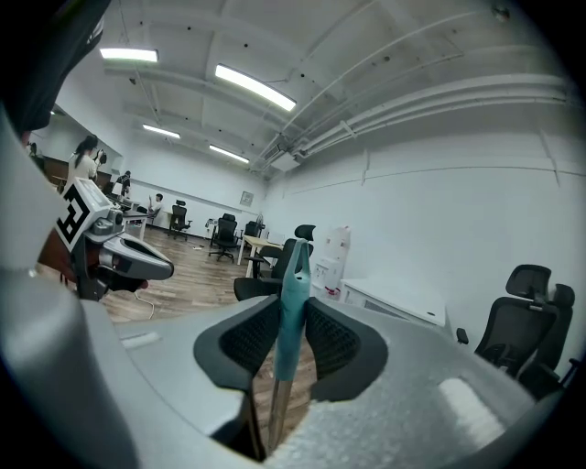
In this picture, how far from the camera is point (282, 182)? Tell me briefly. Looking through the camera, point (282, 182) is about 4075 mm away.
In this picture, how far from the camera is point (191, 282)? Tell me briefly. Looking through the camera, point (191, 282) is about 1637 mm away.
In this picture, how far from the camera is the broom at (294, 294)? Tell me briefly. Looking through the camera, the broom at (294, 294) is about 95 mm away.
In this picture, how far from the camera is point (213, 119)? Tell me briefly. Looking through the camera, point (213, 119) is about 2514 mm away.
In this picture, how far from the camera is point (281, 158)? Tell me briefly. Looking through the camera, point (281, 158) is about 3020 mm away.
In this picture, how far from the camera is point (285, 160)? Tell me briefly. Looking through the camera, point (285, 160) is about 3071 mm away.
